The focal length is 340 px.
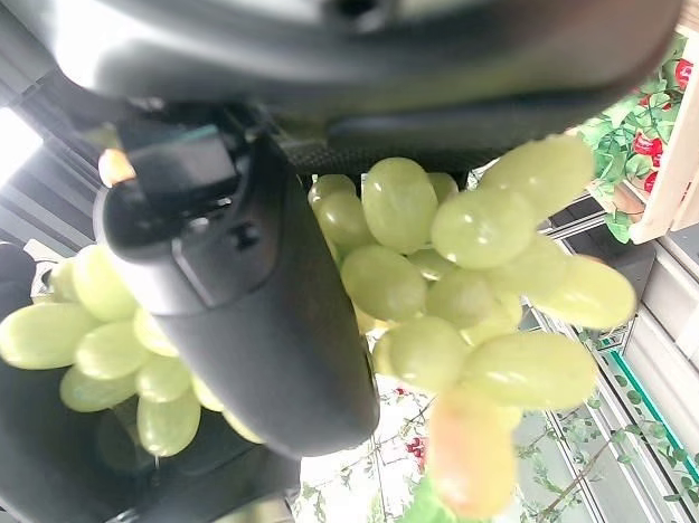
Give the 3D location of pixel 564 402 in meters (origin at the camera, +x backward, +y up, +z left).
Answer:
(-0.077, -0.033, -0.050)

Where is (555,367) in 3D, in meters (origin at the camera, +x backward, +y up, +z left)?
(-0.076, -0.024, -0.047)

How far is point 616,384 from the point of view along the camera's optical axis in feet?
2.58

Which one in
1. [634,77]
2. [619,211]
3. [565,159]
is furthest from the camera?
[619,211]

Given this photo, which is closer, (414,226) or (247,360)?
(247,360)

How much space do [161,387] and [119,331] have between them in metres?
0.02

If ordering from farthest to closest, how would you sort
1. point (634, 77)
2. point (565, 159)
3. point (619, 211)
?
1. point (619, 211)
2. point (565, 159)
3. point (634, 77)

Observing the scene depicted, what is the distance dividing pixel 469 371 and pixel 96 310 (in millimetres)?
98

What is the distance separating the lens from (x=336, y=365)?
0.219ft

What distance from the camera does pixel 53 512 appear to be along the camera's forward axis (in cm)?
9.4

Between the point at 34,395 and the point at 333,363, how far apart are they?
98mm

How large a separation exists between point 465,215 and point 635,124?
722mm

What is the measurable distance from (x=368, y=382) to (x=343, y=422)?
11 mm

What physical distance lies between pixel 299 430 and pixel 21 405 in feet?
0.29

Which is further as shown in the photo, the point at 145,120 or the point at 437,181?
the point at 437,181

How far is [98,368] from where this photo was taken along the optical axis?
85mm

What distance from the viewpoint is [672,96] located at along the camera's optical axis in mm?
489

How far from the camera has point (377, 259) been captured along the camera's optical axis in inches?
3.32

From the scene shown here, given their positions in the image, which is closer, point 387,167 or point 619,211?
point 387,167

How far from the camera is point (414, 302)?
0.271 feet

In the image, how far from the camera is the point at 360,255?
8.6 cm

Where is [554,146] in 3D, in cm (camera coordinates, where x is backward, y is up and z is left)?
(-7.4, 2.5, -4.4)

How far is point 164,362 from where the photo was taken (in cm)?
9.2
